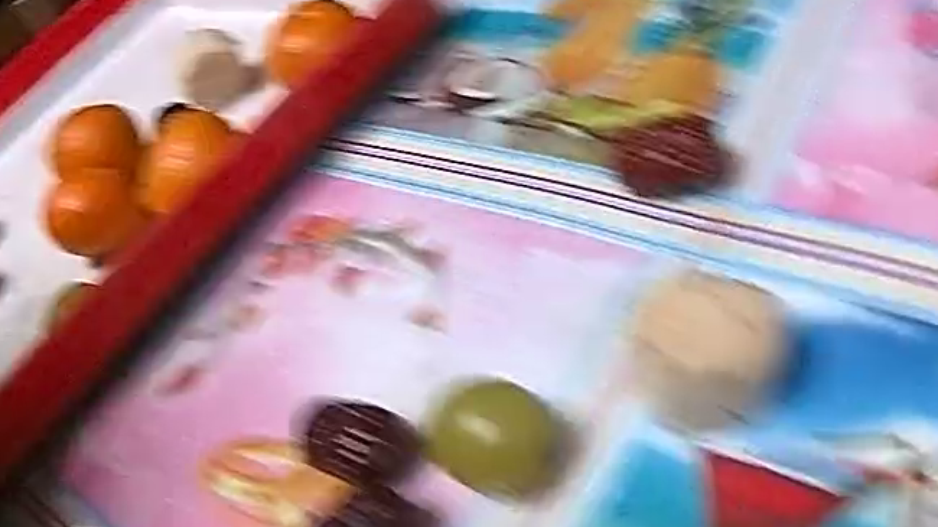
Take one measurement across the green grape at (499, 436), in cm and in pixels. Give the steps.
Real span ≈ 2.2 cm
Edges: (471, 488), (526, 390)
Span in the image = sqrt((526 - 471)^2 + (488 - 390)^2) = 112 px
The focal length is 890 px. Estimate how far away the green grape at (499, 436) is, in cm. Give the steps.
Depth = focal length * real span / span in the image = 890 * 2.2 / 112 = 17.5 cm
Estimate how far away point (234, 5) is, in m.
0.387
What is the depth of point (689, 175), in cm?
21.4
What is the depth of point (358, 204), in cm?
26.5
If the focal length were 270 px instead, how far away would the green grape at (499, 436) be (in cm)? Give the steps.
Depth = focal length * real span / span in the image = 270 * 2.2 / 112 = 5.3 cm
